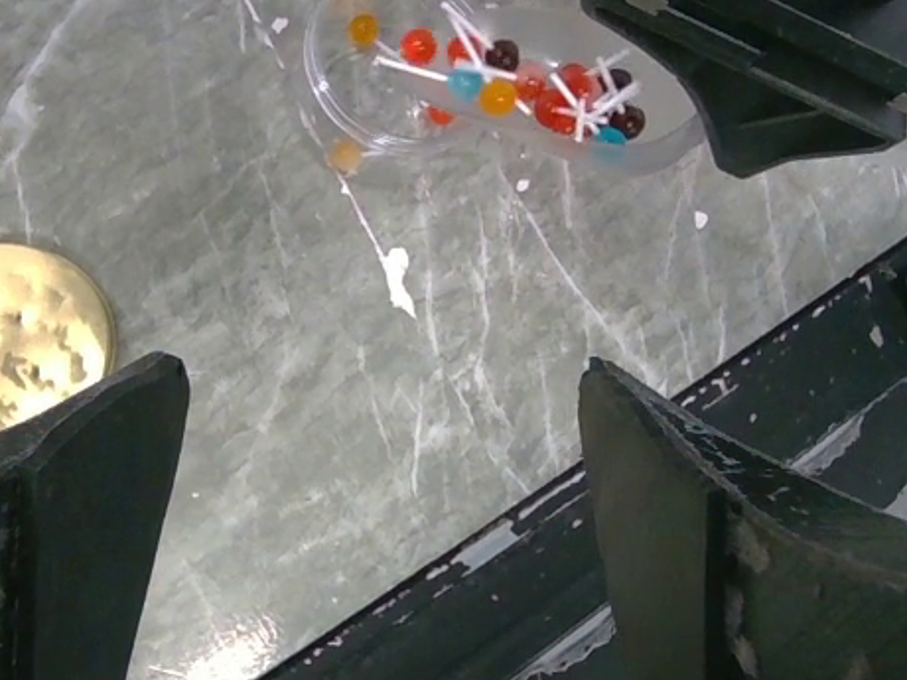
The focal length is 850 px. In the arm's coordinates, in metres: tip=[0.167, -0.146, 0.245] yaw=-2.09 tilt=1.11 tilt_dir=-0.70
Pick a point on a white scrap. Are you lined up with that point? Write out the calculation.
White scrap: at (393, 276)
Where the gripper would land if lowered straight down: (219, 409)
Error right in the image ≈ 0.078 m
Error up in the image ≈ 0.064 m
Image right, in the arm's axes = (cos(yaw), sin(yaw)) = (cos(-2.09), sin(-2.09)) = (-0.496, -0.868)
Image up, in the arm's axes = (-sin(yaw), cos(yaw)) = (0.868, -0.496)
Move = error right × image right + error up × image up = 0.078 × (-0.496, -0.868) + 0.064 × (0.868, -0.496) = (0.017, -0.099) m
New position = tip + move = (0.167, -0.146) + (0.017, -0.099) = (0.184, -0.245) m
Length of the move = √(0.017² + (-0.099)²) = 0.100 m
Lined up (within 0.02 m)? 0.100 ≥ 0.02, so no
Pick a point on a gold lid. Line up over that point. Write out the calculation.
Gold lid: at (0, 340)
Where the gripper would land if lowered straight down: (219, 409)
Error right in the image ≈ -0.088 m
Error up in the image ≈ 0.026 m
Image right, in the arm's axes = (cos(yaw), sin(yaw)) = (cos(-2.09), sin(-2.09)) = (-0.496, -0.868)
Image up, in the arm's axes = (-sin(yaw), cos(yaw)) = (0.868, -0.496)
Move = error right × image right + error up × image up = -0.088 × (-0.496, -0.868) + 0.026 × (0.868, -0.496) = (0.066, 0.063) m
New position = tip + move = (0.167, -0.146) + (0.066, 0.063) = (0.233, -0.083) m
Length of the move = √(0.066² + 0.063²) = 0.091 m
Already lined up (within 0.02 m)? 0.091 ≥ 0.02, so no
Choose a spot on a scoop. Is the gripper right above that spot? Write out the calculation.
Scoop: at (655, 119)
Where the gripper would land if lowered straight down: (219, 409)
Error right in the image ≈ 0.138 m
Error up in the image ≈ 0.104 m
Image right, in the arm's axes = (cos(yaw), sin(yaw)) = (cos(-2.09), sin(-2.09)) = (-0.496, -0.868)
Image up, in the arm's axes = (-sin(yaw), cos(yaw)) = (0.868, -0.496)
Move = error right × image right + error up × image up = 0.138 × (-0.496, -0.868) + 0.104 × (0.868, -0.496) = (0.022, -0.171) m
New position = tip + move = (0.167, -0.146) + (0.022, -0.171) = (0.189, -0.317) m
Length of the move = √(0.022² + (-0.171)²) = 0.172 m
Lined up (within 0.02 m)? 0.172 ≥ 0.02, so no
